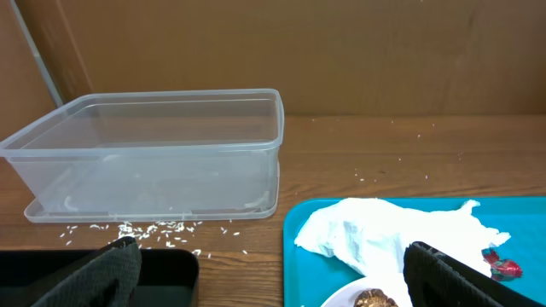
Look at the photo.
<question>Would cropping away the left half of this picture keep the part of the white shallow bowl near 391,284 in view?</question>
<answer>yes</answer>
<question>In a horizontally flipped, selfie-style version of this photo, is the white shallow bowl near 391,284 on the right or left?</question>
<answer>left</answer>
